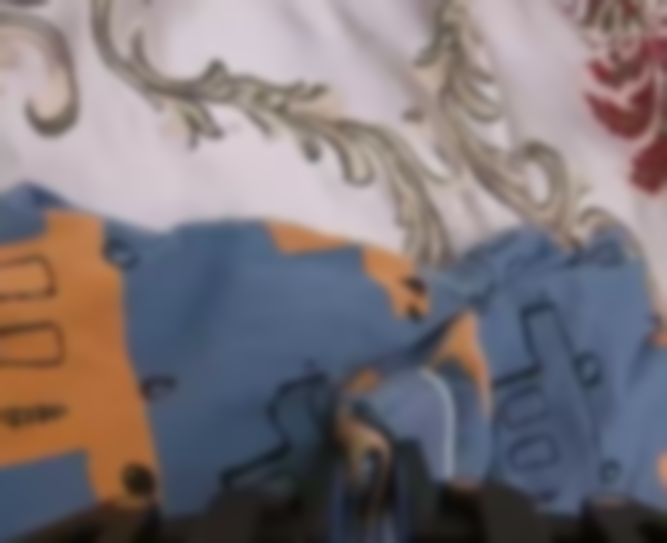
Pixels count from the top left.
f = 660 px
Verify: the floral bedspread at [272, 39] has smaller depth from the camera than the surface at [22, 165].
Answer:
no
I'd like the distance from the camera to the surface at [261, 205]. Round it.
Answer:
The camera is 20 cm from the surface at [261, 205].
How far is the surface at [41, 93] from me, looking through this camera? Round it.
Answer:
It's about 17 cm away.
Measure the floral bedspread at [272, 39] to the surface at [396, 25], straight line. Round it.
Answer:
Somewhere around 6 cm.
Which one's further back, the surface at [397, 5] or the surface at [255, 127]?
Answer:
The surface at [397, 5] is more distant.
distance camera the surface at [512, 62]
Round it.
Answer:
Somewhere near 29 cm.
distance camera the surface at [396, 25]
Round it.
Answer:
About 26 cm.
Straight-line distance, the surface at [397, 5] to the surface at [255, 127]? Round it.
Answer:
They're about 10 cm apart.
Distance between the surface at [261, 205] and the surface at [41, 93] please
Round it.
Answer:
Just about 8 cm.
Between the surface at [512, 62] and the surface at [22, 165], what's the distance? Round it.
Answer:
About 22 cm, straight-line.
